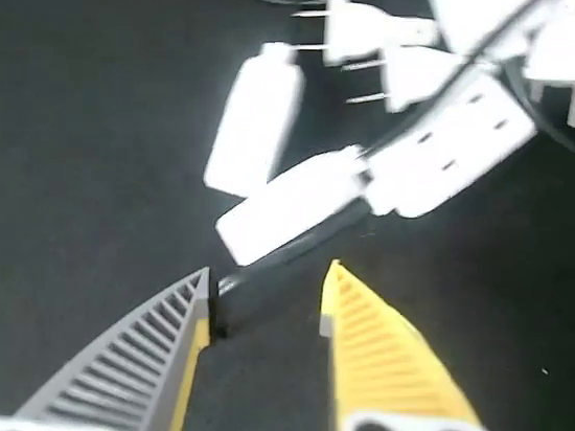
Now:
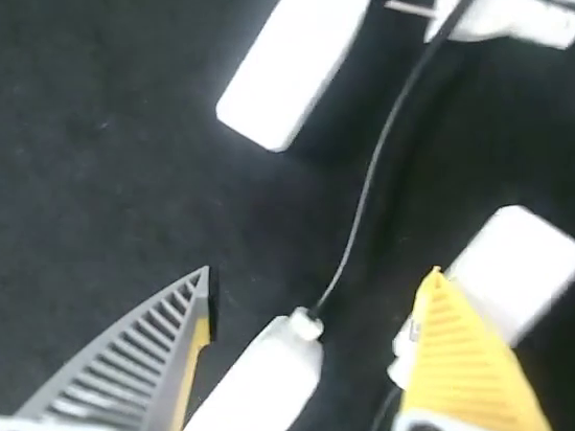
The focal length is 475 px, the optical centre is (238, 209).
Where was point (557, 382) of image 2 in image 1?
[526, 320]
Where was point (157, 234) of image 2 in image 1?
hidden
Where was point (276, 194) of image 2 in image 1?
hidden
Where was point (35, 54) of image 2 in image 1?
[75, 171]
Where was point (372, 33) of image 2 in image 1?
[313, 94]
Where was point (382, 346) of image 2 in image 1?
hidden
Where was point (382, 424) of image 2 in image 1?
hidden
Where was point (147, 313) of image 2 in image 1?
on the gripper
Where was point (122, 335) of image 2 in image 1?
on the gripper
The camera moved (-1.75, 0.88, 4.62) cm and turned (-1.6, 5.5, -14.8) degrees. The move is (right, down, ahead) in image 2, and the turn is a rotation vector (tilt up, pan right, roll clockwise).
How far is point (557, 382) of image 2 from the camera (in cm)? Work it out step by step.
Same point in image 1: (526, 320)
Lens distortion: small
With the camera's turn undone = (526, 320) rotated by (1.6, -5.5, 14.8) degrees = (432, 362)
Shift in x = 432 - 557 = -125 px
Pixels from centre = 432 - 238 = 194 px
Depth = (focal length * move right - pixels from centre * move ahead) / shift = (475 * (-1.75) - 194 * 4.62) / (-125) = (-831.25 - 896.28) / (-125) = -1727.53 / (-125) = 13.8 cm
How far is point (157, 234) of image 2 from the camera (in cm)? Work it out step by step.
Same point in image 1: hidden, so can't triangulate
Depth by eye ~ 16.0 cm
